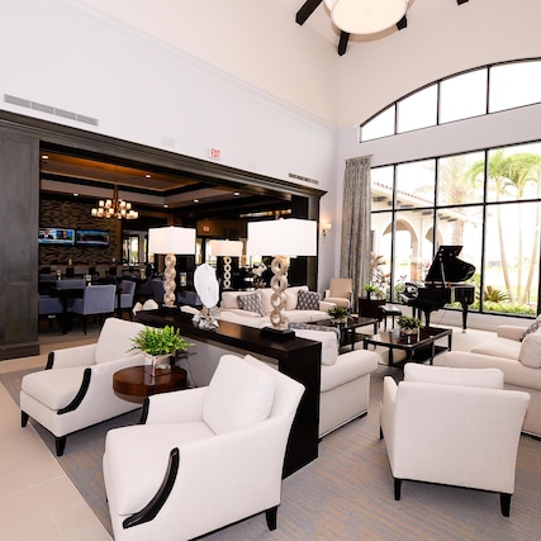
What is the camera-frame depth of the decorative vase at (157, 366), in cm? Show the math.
Opposite edges: (144, 366), (171, 366)
Physical size across the line of sight ≈ 21.3 cm
Size in pixels = 171 − 144 = 27 px
Focal length ≈ 380 px
Depth = focal length × physical size ÷ size in pixels = 380 × 21.3 ÷ 27 = 299.8 cm
